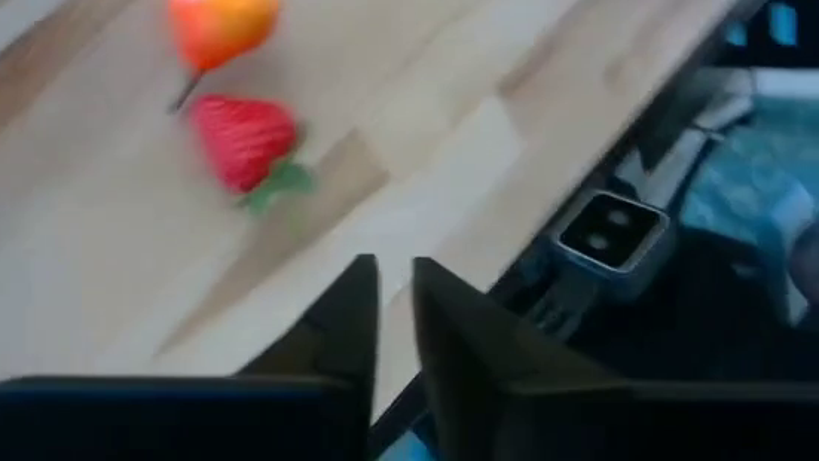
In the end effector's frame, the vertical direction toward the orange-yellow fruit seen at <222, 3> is up.
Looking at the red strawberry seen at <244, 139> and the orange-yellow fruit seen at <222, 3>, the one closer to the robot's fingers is the red strawberry.
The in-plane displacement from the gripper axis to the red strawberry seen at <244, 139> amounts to 1.6 inches to the left and 0.9 inches up.
